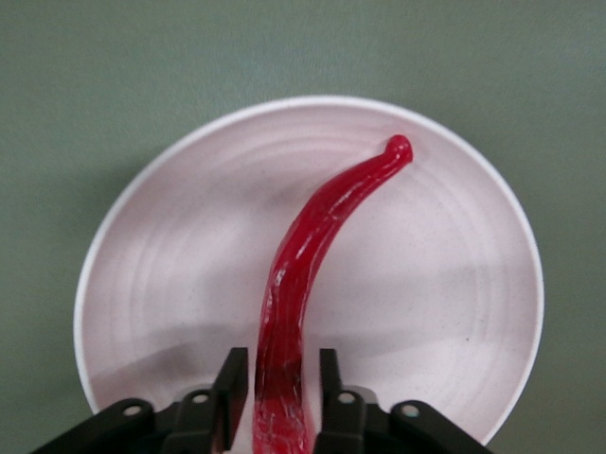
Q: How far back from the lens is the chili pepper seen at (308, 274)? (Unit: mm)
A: 158
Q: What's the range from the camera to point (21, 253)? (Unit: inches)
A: 6.1
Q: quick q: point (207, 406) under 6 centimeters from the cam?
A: no
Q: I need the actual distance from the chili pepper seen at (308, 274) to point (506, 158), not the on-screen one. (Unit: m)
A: 0.109
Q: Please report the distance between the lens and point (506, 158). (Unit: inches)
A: 6.8
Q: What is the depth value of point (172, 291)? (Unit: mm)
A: 158
